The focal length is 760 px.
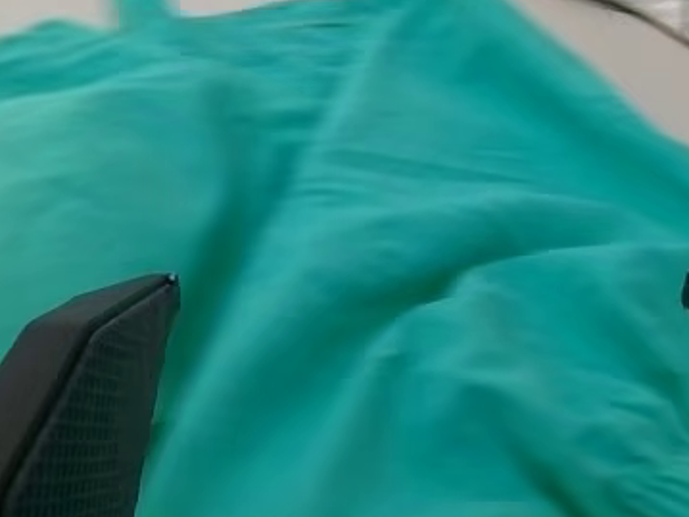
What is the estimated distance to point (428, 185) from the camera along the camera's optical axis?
0.259 metres

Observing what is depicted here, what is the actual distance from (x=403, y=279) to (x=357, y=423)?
0.050 m

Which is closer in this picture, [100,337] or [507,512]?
[100,337]

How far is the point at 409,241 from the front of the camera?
206 millimetres

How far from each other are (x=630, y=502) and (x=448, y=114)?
0.186 meters

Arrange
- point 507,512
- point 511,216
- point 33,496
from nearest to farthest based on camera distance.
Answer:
point 33,496 → point 507,512 → point 511,216

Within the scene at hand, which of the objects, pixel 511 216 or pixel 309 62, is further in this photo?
pixel 309 62

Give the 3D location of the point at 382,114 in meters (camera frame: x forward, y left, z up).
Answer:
(0.298, -0.015, 0.057)

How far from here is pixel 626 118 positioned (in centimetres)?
30.8

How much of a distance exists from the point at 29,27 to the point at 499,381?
0.759ft

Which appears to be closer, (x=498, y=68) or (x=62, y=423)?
(x=62, y=423)

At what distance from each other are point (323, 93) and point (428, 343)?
0.167m

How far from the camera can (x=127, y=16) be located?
0.316 meters

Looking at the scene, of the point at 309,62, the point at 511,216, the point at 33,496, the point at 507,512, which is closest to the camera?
the point at 33,496

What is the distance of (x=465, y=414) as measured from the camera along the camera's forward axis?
0.539ft

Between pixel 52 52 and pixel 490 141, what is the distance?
171 mm

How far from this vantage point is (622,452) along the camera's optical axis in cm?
17.6

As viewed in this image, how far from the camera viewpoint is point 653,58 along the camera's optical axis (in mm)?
454

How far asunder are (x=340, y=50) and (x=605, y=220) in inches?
5.79

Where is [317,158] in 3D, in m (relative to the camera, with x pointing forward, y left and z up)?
(0.259, 0.009, 0.034)

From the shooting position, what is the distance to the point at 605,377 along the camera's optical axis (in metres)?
0.196

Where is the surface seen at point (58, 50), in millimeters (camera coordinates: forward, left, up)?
(278, 106, 77)

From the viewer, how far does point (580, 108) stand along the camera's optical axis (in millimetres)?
320
